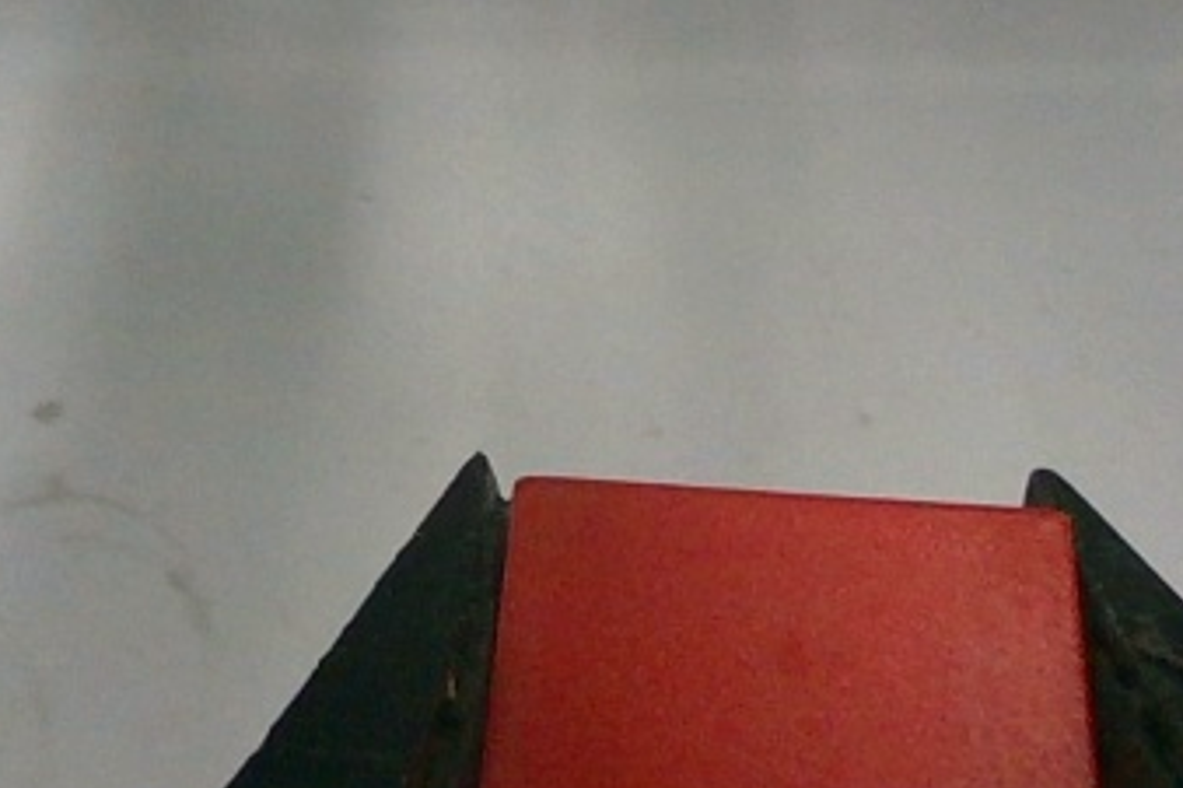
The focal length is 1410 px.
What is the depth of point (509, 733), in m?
0.078
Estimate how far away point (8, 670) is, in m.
0.257
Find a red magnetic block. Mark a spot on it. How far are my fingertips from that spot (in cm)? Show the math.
Where the fingertips would meet: pixel (761, 513), depth ≈ 10.1 cm
Red magnetic block: pixel (789, 758), depth ≈ 7.6 cm
Forward = object depth - fingertip depth = 7.6 - 10.1 = -2.5 cm
Right of the fingertips ≈ -0.1 cm
Down from the fingertips ≈ 0.8 cm
Total distance = sqrt(forward^2 + right^2 + down^2) = sqrt((-2.5)^2 + (-0.1)^2 + 0.8^2) = 2.6 cm
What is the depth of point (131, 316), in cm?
30.7
